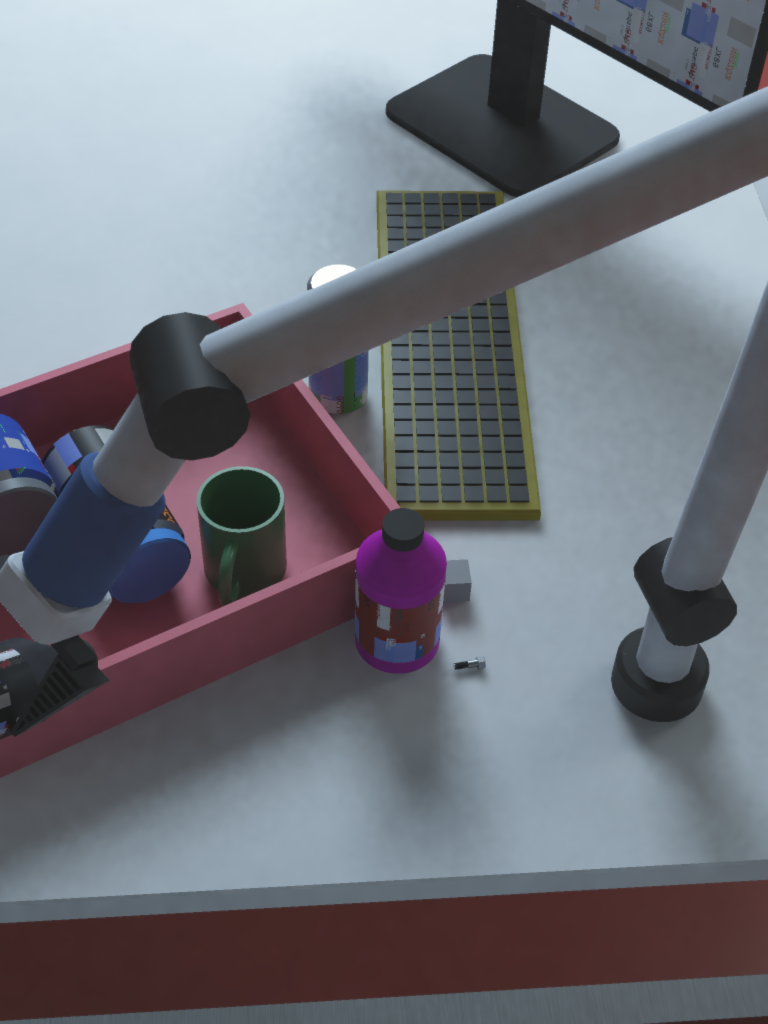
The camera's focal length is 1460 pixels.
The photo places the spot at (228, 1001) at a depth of one hundred seventy-four centimetres.
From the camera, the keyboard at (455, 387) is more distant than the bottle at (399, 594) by twenty-six centimetres.
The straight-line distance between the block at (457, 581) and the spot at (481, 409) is twenty centimetres.
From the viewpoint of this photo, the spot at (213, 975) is one hundred seventy-six centimetres away.
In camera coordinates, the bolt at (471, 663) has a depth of one hundred twelve centimetres.
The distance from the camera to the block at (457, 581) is one hundred sixteen centimetres.
